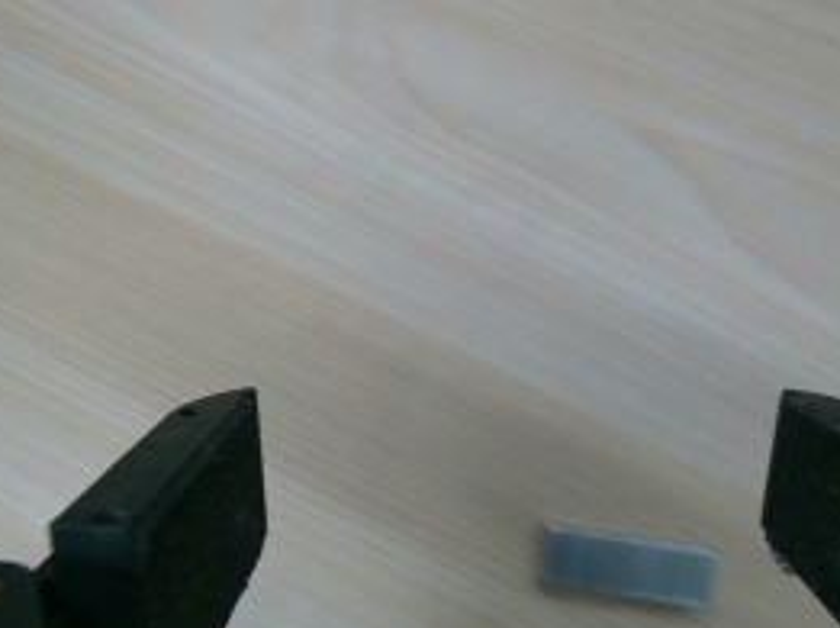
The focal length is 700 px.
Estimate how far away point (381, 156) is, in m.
0.17
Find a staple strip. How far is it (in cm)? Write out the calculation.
Location: (629, 568)
Endpoints: (538, 551), (712, 581)
Size in pixels = √((712 - 538)² + (581 - 551)²) = 177 px
True size ≈ 3.7 cm
Distance from the camera = focal length × true size / size in pixels = 700 × 3.7 / 177 = 14.6 cm
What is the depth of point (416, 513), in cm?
15.7
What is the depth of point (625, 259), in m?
0.16
